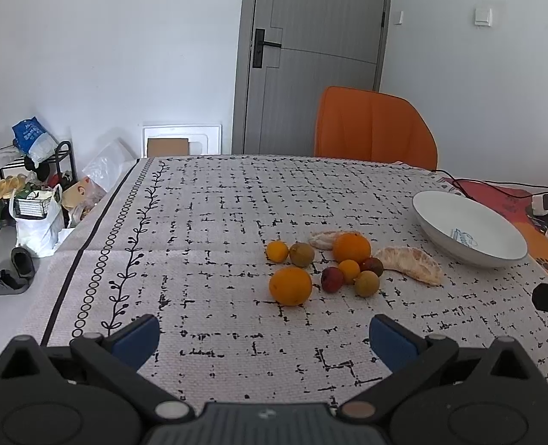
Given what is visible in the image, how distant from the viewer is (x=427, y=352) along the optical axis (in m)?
0.08

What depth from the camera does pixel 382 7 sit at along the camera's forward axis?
1544mm

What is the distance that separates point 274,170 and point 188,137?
1308 mm

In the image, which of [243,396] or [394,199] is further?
[394,199]

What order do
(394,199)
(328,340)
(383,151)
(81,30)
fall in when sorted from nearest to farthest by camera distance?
(328,340) → (394,199) → (383,151) → (81,30)

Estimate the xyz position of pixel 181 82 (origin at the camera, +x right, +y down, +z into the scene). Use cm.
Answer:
(-51.1, -79.1, 160.4)

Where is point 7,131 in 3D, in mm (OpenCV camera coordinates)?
(-1684, -621, 1434)

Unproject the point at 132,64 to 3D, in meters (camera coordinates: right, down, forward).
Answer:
(-0.774, -0.891, 1.489)

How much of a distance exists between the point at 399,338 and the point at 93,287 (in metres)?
0.28

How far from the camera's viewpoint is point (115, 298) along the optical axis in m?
0.27

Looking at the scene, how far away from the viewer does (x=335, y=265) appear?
351 mm

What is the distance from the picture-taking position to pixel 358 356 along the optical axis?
239 mm

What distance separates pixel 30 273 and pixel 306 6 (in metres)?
2.06

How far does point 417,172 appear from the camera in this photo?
690mm

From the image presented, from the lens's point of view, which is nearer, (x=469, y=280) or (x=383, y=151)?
(x=469, y=280)

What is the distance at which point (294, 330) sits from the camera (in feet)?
0.85

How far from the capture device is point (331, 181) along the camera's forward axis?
0.57 m

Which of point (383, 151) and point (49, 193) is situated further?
point (49, 193)

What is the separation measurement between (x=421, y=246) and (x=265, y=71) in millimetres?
1551

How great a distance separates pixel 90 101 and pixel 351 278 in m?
1.83

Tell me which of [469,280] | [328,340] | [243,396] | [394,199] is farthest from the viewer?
[394,199]

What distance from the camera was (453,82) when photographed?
1.17 m

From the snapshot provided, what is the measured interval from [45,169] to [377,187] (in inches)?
71.05
